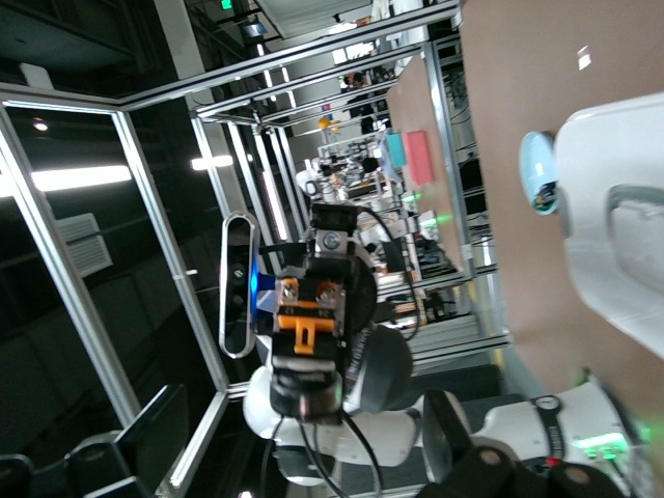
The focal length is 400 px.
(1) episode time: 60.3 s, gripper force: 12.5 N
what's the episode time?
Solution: The episode time is 60.3 s.
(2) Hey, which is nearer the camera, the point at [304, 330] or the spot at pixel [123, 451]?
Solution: the spot at pixel [123, 451]
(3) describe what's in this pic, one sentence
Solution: A sideways view of a robot workcell with white robot arms, one carrying a black tool with an orange part, next to a brown table with a white plastic bin on it, all surrounded by metal framing.
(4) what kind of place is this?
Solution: An indoor robotics lab or workshop
